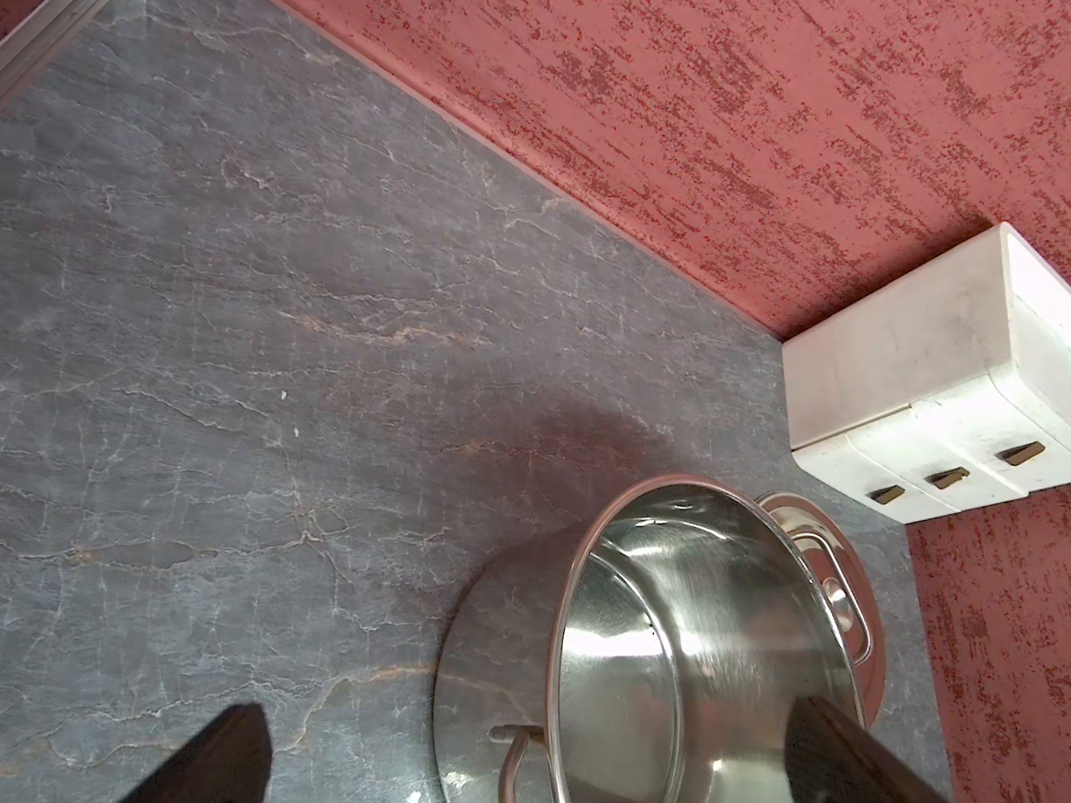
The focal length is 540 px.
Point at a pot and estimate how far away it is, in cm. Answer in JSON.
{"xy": [638, 645], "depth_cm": 49.6}
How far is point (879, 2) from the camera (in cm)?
48.8
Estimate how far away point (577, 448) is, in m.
0.541
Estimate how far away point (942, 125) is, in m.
0.565
